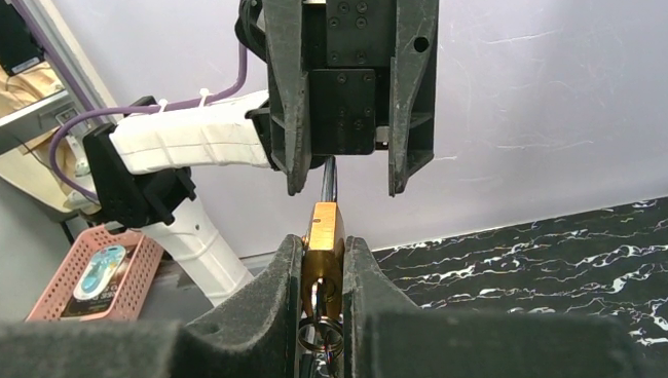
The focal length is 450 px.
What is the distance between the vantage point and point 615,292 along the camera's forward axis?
0.63 metres

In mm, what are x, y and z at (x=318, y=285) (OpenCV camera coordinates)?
(-4, 26, 121)

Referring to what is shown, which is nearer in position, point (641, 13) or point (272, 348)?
point (272, 348)

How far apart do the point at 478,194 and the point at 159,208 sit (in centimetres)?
57.9

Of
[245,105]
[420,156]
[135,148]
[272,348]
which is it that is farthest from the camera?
[135,148]

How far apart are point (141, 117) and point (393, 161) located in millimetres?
359

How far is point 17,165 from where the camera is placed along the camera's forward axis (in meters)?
2.23

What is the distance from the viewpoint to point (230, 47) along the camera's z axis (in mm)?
739

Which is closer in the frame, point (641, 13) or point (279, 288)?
point (279, 288)

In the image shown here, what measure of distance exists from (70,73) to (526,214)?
84.4 cm

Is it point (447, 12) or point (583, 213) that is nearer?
point (447, 12)

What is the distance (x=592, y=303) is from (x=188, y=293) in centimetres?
76.3

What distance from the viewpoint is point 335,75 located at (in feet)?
0.83

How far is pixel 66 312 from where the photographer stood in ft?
3.09

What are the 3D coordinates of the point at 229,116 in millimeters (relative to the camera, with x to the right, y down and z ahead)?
(-93, -65, 403)

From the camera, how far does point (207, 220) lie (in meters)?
0.57

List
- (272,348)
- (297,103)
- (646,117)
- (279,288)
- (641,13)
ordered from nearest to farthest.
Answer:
(272,348) < (279,288) < (297,103) < (641,13) < (646,117)

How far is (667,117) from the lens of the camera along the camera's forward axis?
2.369 feet

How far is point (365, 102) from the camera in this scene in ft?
0.84

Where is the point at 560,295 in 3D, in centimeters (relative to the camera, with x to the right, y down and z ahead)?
(34.3, 16.1, 65.8)

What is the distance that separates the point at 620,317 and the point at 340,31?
0.59 m

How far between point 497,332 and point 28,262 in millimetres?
2960

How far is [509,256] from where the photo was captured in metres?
0.76
